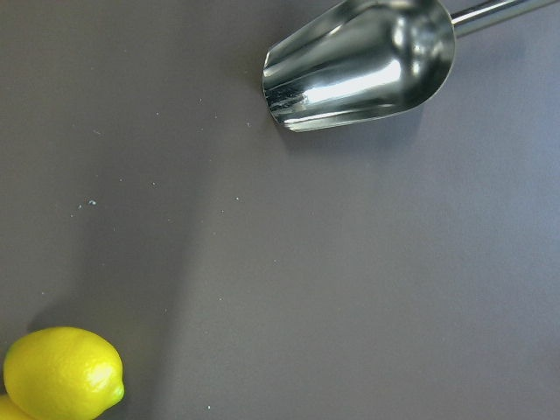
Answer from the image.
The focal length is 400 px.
### What is the true 3D distance from the surface at (44, 199) to the surface at (409, 218)? Round it. Spell it out.
thirty-one centimetres

### I'd like the distance from the camera to the surface at (44, 199). Round it. Spell it out.
thirty-three centimetres

### Quick one: depth of the surface at (347, 34)? Round it. Spell it out.
thirty-one centimetres

### So how far away from us is the surface at (349, 34) in this picture? Round it. Spell it out.
thirty-one centimetres

### At what distance from the camera does the surface at (284, 38) appear? Round it. Spell it out.
thirty-two centimetres

